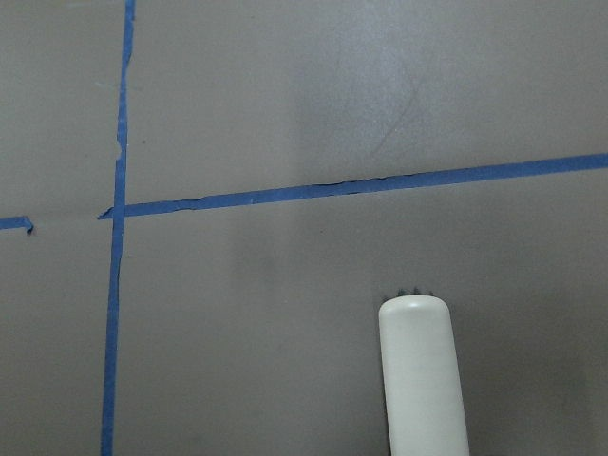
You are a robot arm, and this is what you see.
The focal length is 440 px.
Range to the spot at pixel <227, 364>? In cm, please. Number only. 31.5
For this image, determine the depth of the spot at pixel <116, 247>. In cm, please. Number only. 35.1
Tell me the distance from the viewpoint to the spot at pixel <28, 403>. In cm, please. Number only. 34.1
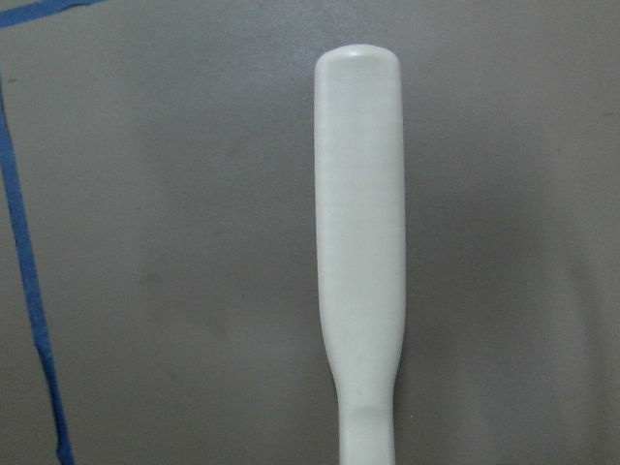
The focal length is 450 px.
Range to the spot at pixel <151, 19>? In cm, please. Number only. 26.2
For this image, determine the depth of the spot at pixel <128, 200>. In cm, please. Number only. 26.2
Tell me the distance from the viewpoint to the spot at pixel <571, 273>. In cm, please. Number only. 24.7
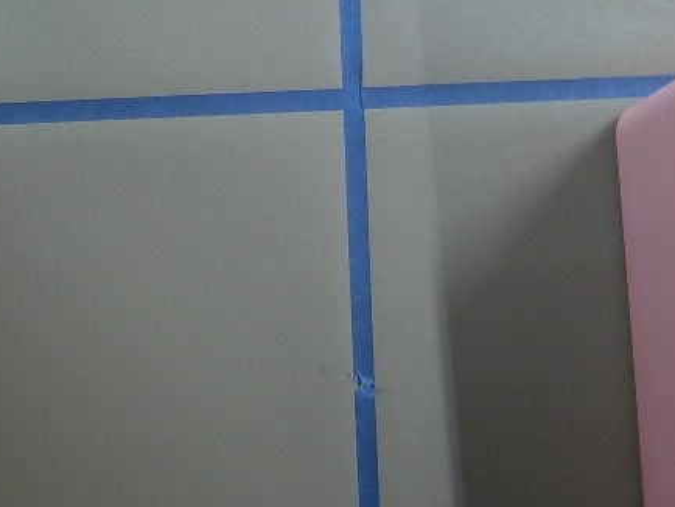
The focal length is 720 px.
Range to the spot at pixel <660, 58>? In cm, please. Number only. 35.5
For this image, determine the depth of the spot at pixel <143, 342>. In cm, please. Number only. 33.2
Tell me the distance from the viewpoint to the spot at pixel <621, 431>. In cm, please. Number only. 35.4
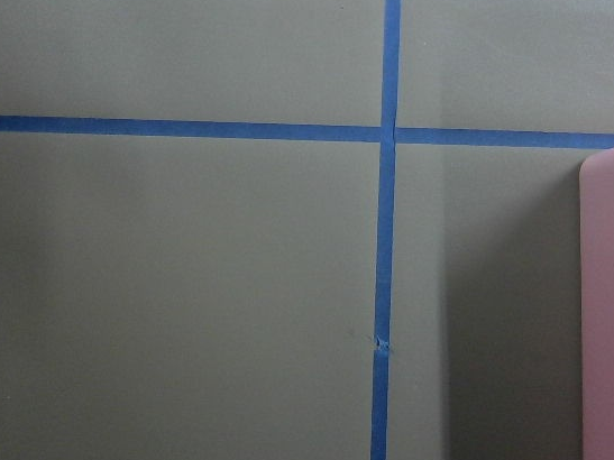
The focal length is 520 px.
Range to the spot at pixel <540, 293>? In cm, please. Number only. 32.8
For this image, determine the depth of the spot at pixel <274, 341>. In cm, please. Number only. 33.4
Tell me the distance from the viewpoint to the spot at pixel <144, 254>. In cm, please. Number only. 33.4
